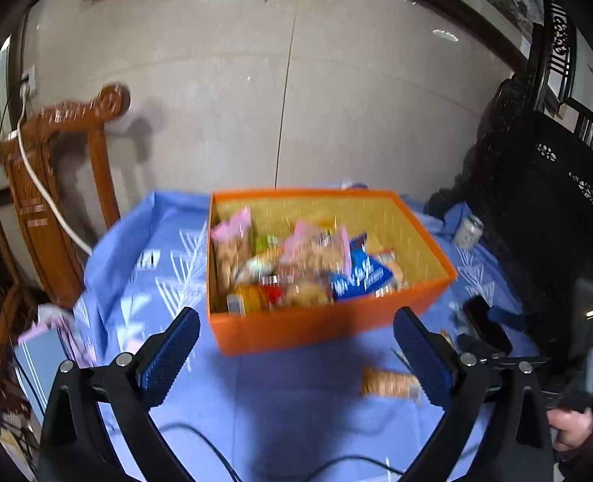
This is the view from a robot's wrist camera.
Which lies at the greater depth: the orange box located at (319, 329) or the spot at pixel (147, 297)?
Of the pair the orange box located at (319, 329) and the spot at pixel (147, 297), the one farther out is the spot at pixel (147, 297).

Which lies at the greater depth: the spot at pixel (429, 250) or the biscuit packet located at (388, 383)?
Of the pair the spot at pixel (429, 250) and the biscuit packet located at (388, 383), the one farther out is the spot at pixel (429, 250).

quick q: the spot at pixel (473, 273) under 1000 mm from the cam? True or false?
True

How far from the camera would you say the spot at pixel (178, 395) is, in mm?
The spot at pixel (178, 395) sits 229 mm from the camera.

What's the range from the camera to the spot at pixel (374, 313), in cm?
The depth of the spot at pixel (374, 313) is 27.8 cm.

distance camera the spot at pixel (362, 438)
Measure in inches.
Seen from the camera, the spot at pixel (362, 438) lies at a depth of 8.5 in.

